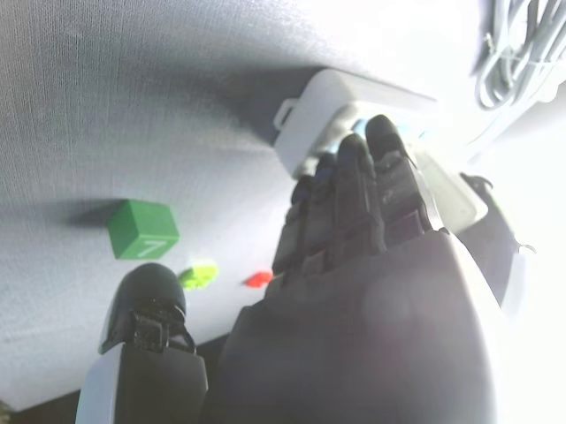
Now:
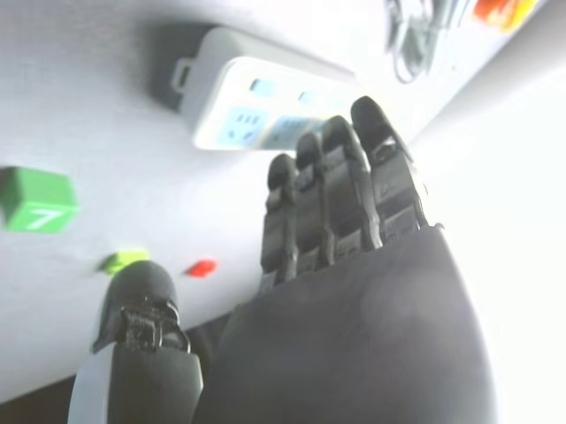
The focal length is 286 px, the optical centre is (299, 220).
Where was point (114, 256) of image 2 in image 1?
[189, 271]
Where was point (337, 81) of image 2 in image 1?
[427, 113]
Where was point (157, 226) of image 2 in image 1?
[229, 244]
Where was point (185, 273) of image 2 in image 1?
[242, 283]
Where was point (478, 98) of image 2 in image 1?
[550, 115]
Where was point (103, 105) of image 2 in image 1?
[210, 144]
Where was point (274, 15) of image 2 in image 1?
[376, 54]
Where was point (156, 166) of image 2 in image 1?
[242, 193]
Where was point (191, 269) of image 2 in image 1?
[248, 280]
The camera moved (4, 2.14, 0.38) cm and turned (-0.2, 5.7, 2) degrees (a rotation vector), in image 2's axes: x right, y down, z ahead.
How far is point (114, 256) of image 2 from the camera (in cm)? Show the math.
Same point in image 1: (189, 271)
Lens distortion: small
Without the rotation = (189, 271) rotated by (0.2, -5.7, -2) degrees = (157, 277)
Disparity in x = 157 − 114 = 43 px
Pixels from centre = 157 − 299 = -142 px
Depth = (focal length × move right − pixels from centre × move ahead) ÷ disparity = (286 × 4 − (-142) × 0.38) ÷ 43 = (1144 − (-53.96)) ÷ 43 = 1197.96 ÷ 43 = 27.9 cm
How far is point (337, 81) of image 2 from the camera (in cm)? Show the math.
Same point in image 1: (427, 113)
Lens distortion: small
Without the rotation = (427, 113) rotated by (0.2, -5.7, -2) degrees = (391, 112)
Disparity in x = 391 − 337 = 54 px
Pixels from centre = 391 − 299 = 92 px
Depth = (focal length × move right − pixels from centre × move ahead) ÷ disparity = (286 × 4 − 92 × 0.38) ÷ 54 = (1144 − 34.96) ÷ 54 = 1109.04 ÷ 54 = 20.5 cm
